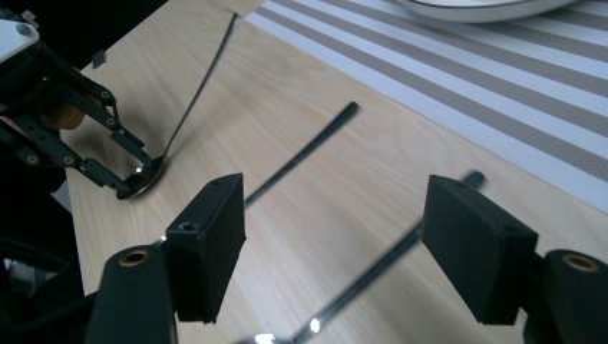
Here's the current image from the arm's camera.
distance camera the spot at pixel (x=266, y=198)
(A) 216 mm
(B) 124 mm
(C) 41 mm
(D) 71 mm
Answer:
A
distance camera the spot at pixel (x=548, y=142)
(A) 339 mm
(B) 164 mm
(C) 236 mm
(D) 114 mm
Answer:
B
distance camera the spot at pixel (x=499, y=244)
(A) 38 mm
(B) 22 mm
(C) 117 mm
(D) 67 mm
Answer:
D
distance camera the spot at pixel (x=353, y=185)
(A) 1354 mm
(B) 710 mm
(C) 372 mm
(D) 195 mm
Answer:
D
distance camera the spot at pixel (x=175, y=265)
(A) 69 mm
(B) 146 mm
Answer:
A
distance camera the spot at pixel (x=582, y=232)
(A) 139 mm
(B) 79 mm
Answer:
A
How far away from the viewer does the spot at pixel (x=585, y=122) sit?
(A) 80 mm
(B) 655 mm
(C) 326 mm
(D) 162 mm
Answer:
D
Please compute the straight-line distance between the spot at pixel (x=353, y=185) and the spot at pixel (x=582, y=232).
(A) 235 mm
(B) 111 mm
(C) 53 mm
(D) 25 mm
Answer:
B
